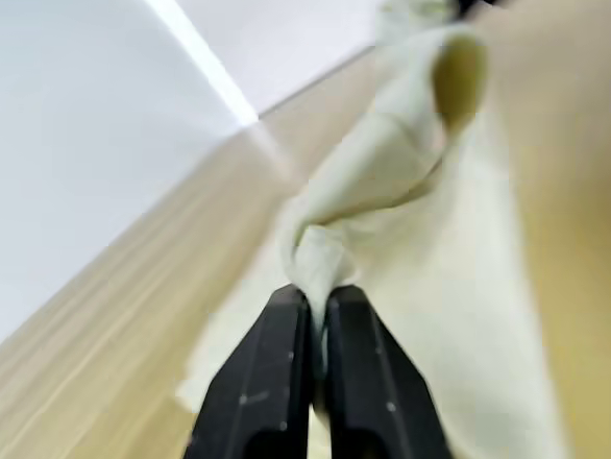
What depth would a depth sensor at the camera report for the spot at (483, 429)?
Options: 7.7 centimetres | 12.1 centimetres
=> 12.1 centimetres
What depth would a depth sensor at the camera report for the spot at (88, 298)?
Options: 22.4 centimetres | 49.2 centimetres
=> 49.2 centimetres
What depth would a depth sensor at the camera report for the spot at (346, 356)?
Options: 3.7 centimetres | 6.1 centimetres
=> 6.1 centimetres
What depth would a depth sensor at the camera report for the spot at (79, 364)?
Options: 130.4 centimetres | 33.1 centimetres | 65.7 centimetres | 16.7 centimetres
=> 33.1 centimetres
